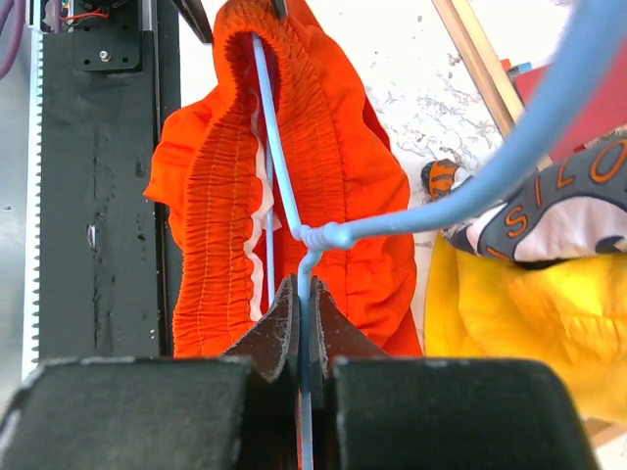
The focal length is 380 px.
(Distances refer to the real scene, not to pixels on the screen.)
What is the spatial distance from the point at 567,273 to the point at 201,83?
0.389 metres

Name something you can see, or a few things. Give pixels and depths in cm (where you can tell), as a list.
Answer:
- thin light-blue hanger (284, 166)
- gathered waistband (211, 196): 19.1 cm

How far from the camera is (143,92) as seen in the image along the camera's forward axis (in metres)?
0.413

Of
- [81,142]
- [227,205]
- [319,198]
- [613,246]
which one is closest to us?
[613,246]

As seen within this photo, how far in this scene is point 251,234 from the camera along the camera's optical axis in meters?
0.211

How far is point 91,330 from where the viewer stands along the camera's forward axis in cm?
36.5

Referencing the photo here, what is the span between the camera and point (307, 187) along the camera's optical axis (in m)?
0.216

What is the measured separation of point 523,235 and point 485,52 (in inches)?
11.09

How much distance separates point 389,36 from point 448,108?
0.109m

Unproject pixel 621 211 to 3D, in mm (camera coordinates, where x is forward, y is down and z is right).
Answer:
(147, -10, 120)

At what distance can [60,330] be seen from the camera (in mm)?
363

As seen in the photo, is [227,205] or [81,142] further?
[81,142]

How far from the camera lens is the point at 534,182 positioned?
0.211m

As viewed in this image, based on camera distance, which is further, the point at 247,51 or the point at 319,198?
the point at 319,198

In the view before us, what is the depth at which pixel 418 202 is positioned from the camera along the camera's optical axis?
40.8 cm

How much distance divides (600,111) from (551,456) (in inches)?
19.31

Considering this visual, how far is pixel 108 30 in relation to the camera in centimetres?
41.3

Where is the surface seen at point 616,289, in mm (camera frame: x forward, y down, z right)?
(164, 23, 132)
